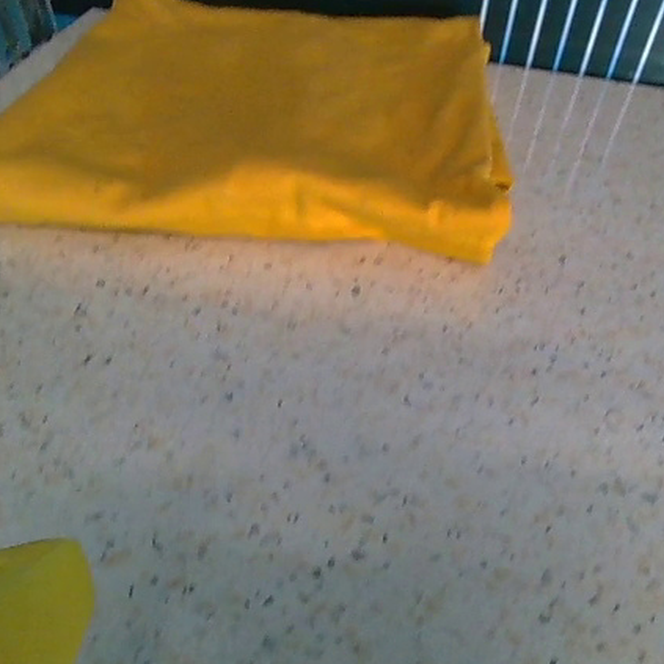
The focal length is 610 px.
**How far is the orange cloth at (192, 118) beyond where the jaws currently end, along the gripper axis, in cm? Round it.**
23

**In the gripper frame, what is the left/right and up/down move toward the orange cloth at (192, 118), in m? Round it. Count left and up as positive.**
[+0.09, +0.04]

